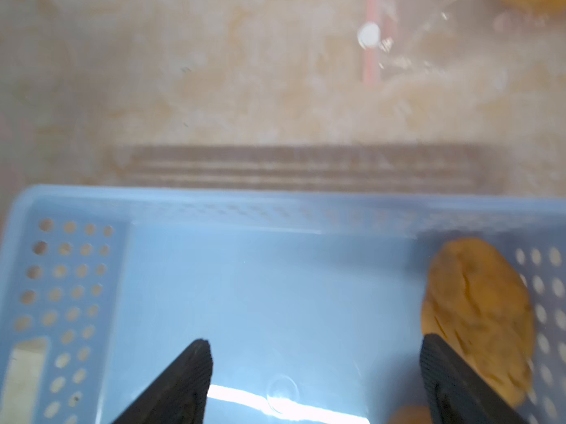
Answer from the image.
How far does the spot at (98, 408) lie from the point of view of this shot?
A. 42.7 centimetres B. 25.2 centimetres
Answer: B
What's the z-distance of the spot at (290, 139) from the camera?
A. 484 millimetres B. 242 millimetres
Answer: B
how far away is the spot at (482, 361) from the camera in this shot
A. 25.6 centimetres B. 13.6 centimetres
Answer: B
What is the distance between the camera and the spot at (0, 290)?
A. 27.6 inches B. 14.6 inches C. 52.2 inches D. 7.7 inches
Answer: D
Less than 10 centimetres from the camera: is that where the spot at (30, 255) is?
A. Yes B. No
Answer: B
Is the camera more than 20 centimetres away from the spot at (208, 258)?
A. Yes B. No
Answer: A
